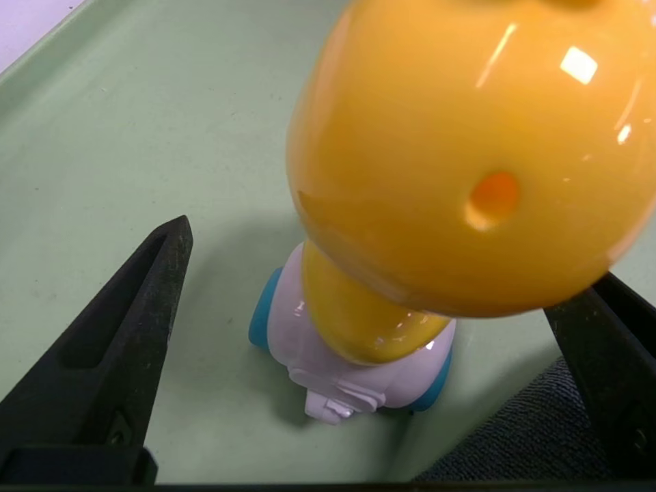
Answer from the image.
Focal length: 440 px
Is the surface at (x=1, y=156) less than 300 millimetres out from the lens?
Yes
Guess how far the surface at (x=287, y=389) is from the lens. Tell me briefly.
Roughly 137 millimetres from the viewpoint.
Which has the lower depth value, the surface at (x=46, y=412) or the surface at (x=585, y=395)? Tell me briefly.
the surface at (x=46, y=412)
